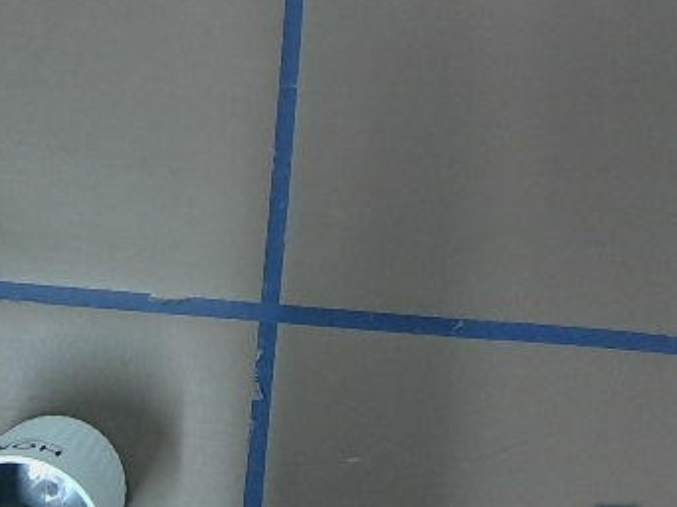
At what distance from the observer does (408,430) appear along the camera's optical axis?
0.499 meters

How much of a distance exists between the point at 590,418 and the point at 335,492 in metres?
0.140

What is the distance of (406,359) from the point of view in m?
0.497

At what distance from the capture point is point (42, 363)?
0.476 m

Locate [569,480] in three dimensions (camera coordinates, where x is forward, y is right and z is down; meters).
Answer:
(0.509, 0.120, 0.119)

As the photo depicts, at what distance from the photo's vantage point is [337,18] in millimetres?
486

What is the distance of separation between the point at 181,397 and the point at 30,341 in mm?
85

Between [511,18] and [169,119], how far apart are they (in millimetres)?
190

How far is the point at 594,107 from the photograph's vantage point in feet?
1.650

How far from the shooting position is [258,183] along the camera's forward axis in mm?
485

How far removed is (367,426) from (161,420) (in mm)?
109

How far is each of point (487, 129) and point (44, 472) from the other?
29.7cm

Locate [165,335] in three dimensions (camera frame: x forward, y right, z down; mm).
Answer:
(483, -92, 44)

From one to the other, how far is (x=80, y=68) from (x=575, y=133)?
0.265 m

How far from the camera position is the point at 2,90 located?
1.534 ft

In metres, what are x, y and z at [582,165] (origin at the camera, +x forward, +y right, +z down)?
(0.504, 0.129, -0.047)

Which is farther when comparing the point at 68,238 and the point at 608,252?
the point at 608,252

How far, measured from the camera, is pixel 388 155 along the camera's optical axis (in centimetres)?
49.2

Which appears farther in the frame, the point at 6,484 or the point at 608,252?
the point at 608,252

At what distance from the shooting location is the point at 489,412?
503 millimetres
